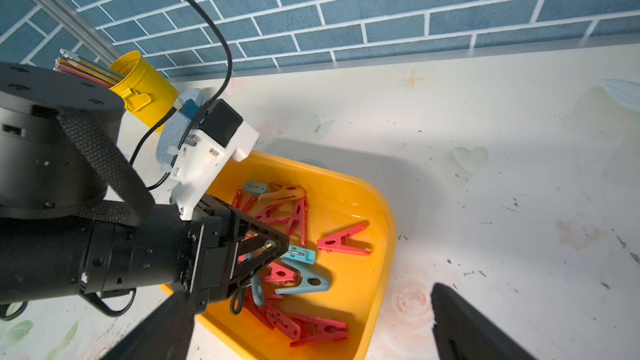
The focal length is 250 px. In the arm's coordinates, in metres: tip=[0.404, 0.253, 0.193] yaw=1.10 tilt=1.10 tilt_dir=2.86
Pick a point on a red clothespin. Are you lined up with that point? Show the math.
Red clothespin: at (332, 243)
Where the gripper would land if lowered vertically: (372, 325)
Error right in the picture ≈ -0.033 m
Error up in the picture ≈ 0.074 m
Picture right, in the arm's axes = (cos(yaw), sin(yaw)) = (cos(1.10), sin(1.10)) = (0.454, 0.891)
Picture up, in the arm's axes = (-sin(yaw), cos(yaw)) = (-0.891, 0.454)
Move = error right × picture right + error up × picture up = -0.033 × (0.454, 0.891) + 0.074 × (-0.891, 0.454) = (-0.081, 0.004) m
Target = tip + move = (0.404, 0.253) + (-0.081, 0.004) = (0.323, 0.257) m
Length of the move = √((-0.081)² + 0.004²) = 0.081 m
Lined up (within 0.02 m)? 0.081 ≥ 0.02, so no
